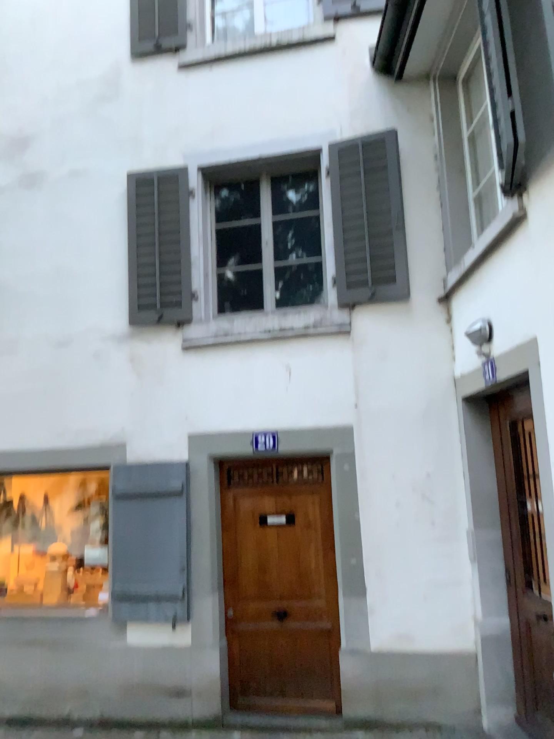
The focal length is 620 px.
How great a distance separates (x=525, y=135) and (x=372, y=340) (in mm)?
2025

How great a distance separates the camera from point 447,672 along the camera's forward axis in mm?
4266

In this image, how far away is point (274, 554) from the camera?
490 centimetres

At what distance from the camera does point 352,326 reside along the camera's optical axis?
4.84 meters

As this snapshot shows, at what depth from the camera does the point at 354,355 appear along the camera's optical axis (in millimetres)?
4801

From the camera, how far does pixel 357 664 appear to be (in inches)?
177

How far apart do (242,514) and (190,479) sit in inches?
19.8

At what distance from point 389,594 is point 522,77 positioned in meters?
3.44

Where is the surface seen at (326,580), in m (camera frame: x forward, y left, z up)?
(4.76, -0.39, -1.68)

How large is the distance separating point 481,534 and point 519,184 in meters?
2.46

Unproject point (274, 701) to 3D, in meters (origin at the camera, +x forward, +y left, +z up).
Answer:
(4.65, 0.01, -2.56)

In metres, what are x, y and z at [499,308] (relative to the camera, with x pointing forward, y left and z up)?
(3.65, -1.32, 0.31)

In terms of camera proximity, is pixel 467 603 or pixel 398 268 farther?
pixel 398 268

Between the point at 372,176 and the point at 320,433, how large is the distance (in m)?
2.08

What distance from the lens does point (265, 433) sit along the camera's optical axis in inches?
191

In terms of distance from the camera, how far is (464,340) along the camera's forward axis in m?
4.29

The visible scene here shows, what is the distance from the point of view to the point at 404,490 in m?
4.59

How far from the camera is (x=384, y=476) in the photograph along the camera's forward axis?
4629 millimetres

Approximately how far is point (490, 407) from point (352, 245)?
164 cm

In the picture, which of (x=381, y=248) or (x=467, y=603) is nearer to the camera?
(x=467, y=603)
